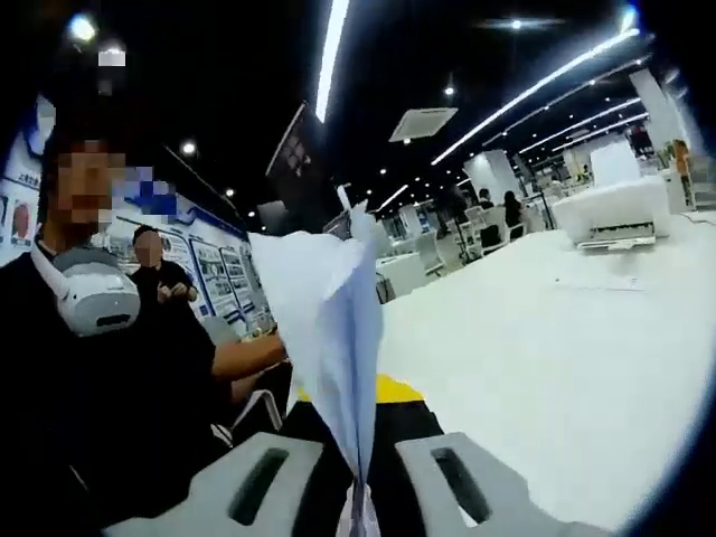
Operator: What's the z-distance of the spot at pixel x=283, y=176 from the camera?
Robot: ~3.6 feet
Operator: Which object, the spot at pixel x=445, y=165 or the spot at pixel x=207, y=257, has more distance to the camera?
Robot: the spot at pixel x=445, y=165
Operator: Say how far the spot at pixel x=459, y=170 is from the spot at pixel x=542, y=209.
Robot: ~9.1 feet
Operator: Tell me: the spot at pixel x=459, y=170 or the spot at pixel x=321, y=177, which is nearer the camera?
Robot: the spot at pixel x=321, y=177
